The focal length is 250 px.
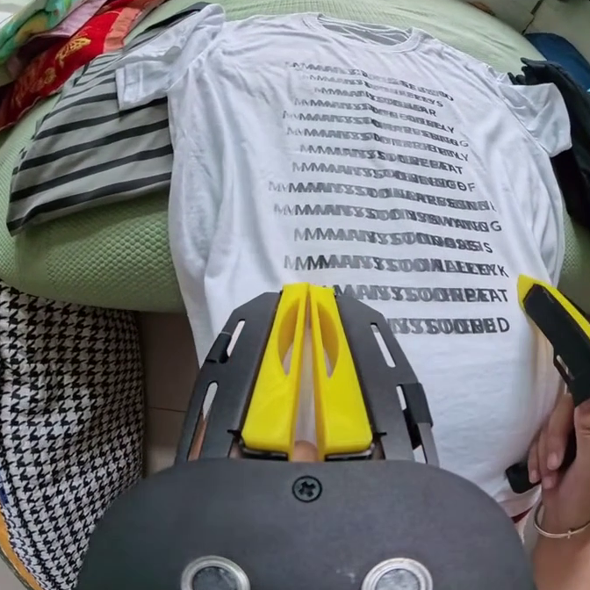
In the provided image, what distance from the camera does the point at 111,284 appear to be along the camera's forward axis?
269mm

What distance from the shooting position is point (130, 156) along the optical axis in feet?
0.778

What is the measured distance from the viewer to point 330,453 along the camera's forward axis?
0.060 meters

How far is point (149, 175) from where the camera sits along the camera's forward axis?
0.787ft

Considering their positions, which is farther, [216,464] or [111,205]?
[111,205]

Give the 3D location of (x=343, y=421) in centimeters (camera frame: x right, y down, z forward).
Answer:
(1.4, 3.7, 6.5)

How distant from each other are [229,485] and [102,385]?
643 mm

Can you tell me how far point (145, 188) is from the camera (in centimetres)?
23.8

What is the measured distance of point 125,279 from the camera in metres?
0.268

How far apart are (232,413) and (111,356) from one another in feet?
2.087

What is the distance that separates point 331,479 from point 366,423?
2.3 centimetres

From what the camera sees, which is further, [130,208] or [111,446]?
[111,446]

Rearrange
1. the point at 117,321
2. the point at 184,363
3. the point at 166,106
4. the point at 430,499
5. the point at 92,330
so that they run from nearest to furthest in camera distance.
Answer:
the point at 430,499
the point at 166,106
the point at 92,330
the point at 117,321
the point at 184,363

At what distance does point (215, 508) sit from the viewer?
4.1cm

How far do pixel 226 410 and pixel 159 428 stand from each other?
0.844 metres

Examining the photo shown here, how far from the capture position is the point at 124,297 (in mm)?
285

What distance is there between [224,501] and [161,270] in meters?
0.273

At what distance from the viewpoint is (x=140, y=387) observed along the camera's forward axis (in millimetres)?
657

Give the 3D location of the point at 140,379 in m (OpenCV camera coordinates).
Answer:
(-0.485, 0.257, 0.651)

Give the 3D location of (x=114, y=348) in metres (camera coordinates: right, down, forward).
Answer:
(-0.464, 0.131, 0.525)

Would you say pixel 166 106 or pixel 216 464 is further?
pixel 166 106

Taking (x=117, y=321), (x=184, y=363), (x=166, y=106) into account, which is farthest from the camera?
(x=184, y=363)

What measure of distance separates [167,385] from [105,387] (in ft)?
0.791
